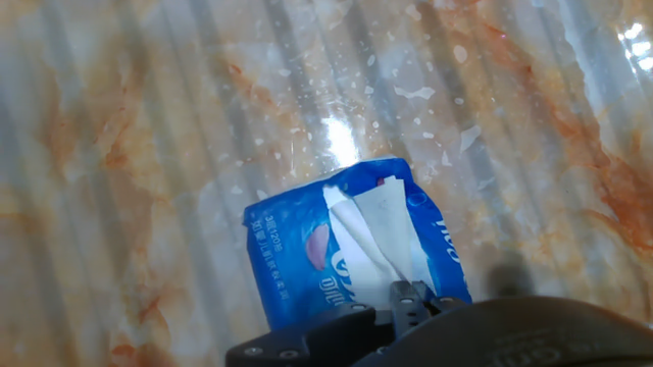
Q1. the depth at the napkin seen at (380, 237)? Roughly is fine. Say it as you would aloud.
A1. Twenty centimetres.

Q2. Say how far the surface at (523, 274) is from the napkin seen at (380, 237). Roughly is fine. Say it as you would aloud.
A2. Thirteen centimetres.

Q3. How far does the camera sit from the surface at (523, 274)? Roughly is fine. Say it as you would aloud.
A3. Twenty-eight centimetres.

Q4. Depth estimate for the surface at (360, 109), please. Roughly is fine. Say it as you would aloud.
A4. Twenty-nine centimetres.

